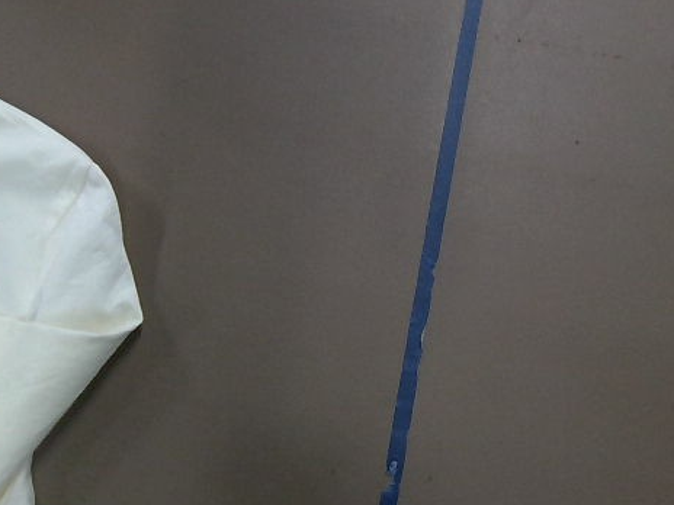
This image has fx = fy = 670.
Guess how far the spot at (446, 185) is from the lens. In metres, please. 0.397 metres, roughly.
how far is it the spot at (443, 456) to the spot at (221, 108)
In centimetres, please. They're about 24.2 centimetres apart.
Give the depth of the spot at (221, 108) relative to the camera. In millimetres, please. 407 millimetres from the camera.
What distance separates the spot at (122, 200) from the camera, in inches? Around 15.8 inches.
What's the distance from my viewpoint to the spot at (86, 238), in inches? It's about 15.0 inches away.
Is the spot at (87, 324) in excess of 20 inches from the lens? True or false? false
